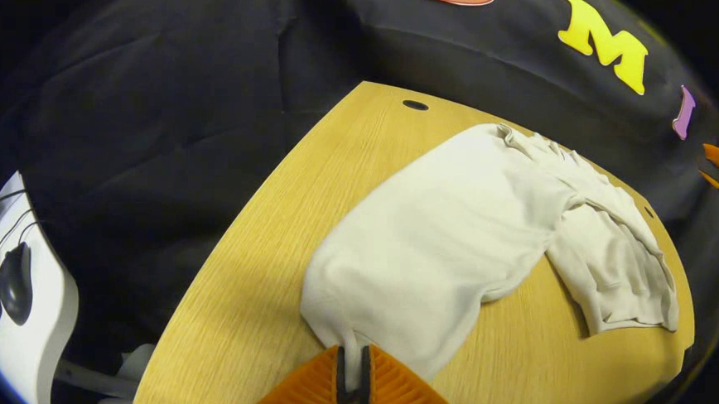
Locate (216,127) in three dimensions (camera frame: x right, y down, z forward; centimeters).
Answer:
(-33.1, -21.3, 53.8)

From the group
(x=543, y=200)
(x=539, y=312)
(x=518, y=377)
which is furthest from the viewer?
(x=543, y=200)

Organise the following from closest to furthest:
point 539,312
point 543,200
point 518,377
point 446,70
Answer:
point 518,377
point 539,312
point 543,200
point 446,70

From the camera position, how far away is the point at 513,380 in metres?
0.114

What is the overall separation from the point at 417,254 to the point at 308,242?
0.078 m

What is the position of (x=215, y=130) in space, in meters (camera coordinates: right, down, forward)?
(-0.333, -0.204, 0.541)

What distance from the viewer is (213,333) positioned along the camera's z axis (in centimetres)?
11.9

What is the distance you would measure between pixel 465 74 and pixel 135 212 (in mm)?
868

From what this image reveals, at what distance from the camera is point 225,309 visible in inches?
5.25

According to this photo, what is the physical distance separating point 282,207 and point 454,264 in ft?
0.474

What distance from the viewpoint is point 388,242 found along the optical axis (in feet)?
0.597

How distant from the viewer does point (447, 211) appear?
22.0cm

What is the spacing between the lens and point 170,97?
0.407 metres

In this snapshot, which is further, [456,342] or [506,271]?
[506,271]

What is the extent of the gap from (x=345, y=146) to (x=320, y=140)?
3.3cm

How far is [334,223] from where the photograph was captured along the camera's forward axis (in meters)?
0.206

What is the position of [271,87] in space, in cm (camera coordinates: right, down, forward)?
(-21.5, -33.4, 58.2)

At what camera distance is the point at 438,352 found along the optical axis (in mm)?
124

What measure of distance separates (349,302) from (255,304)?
0.190ft

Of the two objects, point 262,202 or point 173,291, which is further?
point 173,291

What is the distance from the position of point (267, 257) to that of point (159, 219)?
55.5 centimetres

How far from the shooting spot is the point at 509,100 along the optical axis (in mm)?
560
